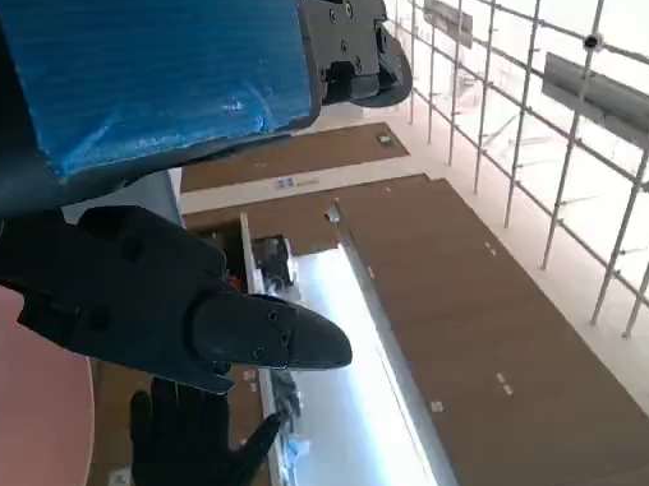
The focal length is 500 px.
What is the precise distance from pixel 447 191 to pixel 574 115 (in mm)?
1062

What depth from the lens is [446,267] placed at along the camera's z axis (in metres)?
3.171

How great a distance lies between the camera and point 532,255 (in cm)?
344.1

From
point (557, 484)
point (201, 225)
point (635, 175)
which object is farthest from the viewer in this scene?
point (201, 225)

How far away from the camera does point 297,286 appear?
3441 mm

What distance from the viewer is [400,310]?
2.898m

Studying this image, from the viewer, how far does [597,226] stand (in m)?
3.142

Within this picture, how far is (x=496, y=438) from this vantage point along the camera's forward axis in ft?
7.249

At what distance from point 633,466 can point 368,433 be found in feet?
3.946

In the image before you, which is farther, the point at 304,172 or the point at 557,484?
the point at 304,172

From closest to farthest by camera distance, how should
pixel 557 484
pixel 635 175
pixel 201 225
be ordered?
pixel 557 484, pixel 635 175, pixel 201 225

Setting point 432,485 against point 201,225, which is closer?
point 432,485

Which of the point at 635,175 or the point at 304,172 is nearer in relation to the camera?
the point at 635,175

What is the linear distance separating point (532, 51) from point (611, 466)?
8.612ft

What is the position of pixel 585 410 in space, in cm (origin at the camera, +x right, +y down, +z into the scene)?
(120.6, 77.3, 228.8)

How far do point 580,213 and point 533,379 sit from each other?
1372 mm

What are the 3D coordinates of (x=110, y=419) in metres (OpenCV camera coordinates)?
(-1.047, 0.863, 2.446)

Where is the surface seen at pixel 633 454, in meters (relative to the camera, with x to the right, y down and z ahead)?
(1.311, 0.902, 2.099)

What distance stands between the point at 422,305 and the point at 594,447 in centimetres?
110.9

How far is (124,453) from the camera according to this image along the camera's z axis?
228.9cm

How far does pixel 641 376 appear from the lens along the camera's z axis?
258.2 centimetres

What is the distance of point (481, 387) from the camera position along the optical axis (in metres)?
2.434

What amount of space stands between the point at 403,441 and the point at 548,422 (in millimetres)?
723
